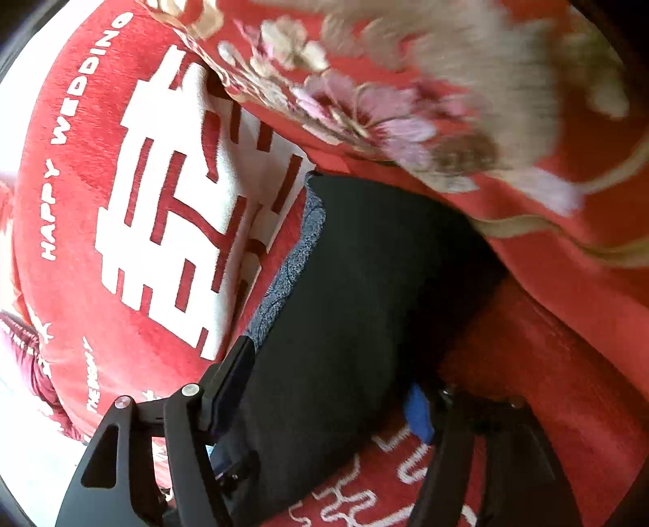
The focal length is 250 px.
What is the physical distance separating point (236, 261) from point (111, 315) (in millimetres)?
272

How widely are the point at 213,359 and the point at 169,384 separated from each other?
0.144 metres

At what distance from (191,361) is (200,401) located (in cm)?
34.0

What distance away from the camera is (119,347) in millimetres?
348

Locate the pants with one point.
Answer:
(357, 292)

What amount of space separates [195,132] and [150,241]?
151 mm

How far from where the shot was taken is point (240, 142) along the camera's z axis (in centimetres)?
24.6

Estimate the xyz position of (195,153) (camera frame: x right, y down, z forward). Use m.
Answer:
(-0.141, -0.138, 0.236)

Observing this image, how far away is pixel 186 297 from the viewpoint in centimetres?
31.1

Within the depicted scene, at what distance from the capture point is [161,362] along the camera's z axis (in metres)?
0.359

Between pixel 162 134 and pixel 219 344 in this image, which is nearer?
pixel 162 134

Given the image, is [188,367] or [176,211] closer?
[176,211]

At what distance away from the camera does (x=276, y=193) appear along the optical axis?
0.300 meters

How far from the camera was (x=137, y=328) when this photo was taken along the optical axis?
330 mm

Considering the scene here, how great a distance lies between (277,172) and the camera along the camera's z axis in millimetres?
287

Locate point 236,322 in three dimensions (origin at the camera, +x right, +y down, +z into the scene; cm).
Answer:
(-12.0, 6.8, 34.6)

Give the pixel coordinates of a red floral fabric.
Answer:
(446, 122)

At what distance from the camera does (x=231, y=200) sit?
0.259m

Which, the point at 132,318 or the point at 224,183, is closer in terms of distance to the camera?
the point at 224,183
